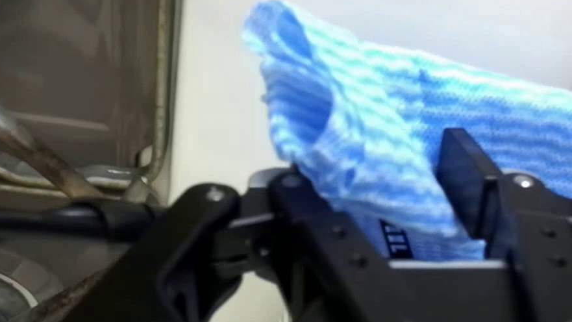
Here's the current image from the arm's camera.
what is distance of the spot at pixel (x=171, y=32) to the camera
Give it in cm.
18.6 centimetres
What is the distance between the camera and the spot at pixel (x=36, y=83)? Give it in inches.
8.2 inches
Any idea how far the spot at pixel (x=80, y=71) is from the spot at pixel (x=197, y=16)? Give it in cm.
6.1 centimetres
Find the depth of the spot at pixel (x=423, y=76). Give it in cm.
15.0 centimetres
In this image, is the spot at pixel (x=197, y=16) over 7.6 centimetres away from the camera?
yes
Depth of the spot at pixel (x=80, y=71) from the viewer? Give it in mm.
203 millimetres
